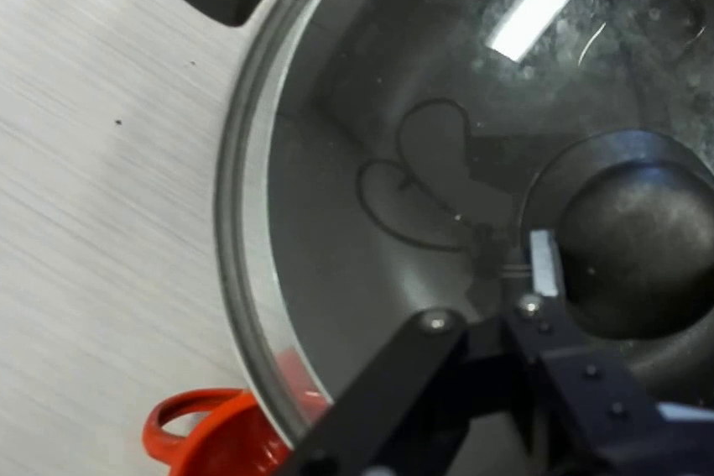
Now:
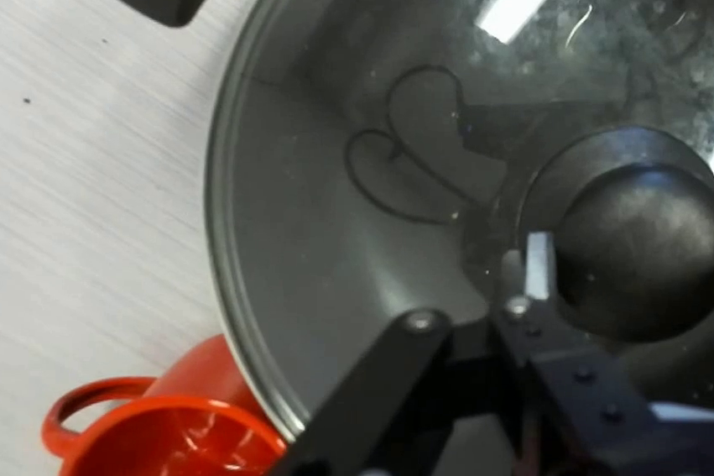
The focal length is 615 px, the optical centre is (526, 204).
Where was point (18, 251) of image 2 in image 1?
[105, 269]
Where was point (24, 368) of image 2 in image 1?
[108, 387]
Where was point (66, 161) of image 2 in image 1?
[154, 178]
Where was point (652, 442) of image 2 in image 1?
on the gripper
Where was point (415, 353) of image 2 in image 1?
on the gripper
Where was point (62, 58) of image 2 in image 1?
[152, 79]
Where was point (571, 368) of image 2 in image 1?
on the gripper
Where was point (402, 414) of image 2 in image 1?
on the gripper
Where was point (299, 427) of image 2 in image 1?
on the gripper
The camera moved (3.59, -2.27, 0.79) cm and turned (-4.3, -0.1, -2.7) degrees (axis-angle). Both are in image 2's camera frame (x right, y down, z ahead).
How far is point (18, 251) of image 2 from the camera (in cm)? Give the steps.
Match in image 1: (105, 269)
Lens distortion: small
With the camera's turn undone = (105, 269) rotated by (4.3, 0.1, 2.7) degrees = (107, 203)
Disparity in x = 107 - 18 = 89 px
Pixels from centre = 107 - 526 = -419 px
Depth = (focal length * move right - pixels from centre * move ahead) / disparity = (615 * 3.59 - (-419) * 0.79) / 89 = (2207.85 - (-331.01)) / 89 = 2538.86 / 89 = 28.5 cm
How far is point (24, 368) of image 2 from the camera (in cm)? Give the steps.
Match in image 1: (108, 387)
Lens distortion: small
With the camera's turn undone = (108, 387) rotated by (4.3, 0.1, 2.7) degrees = (110, 318)
Disparity in x = 110 - 24 = 86 px
Pixels from centre = 110 - 526 = -416 px
Depth = (focal length * move right - pixels from centre * move ahead) / disparity = (615 * 3.59 - (-416) * 0.79) / 86 = (2207.85 - (-328.64)) / 86 = 2536.49 / 86 = 29.5 cm
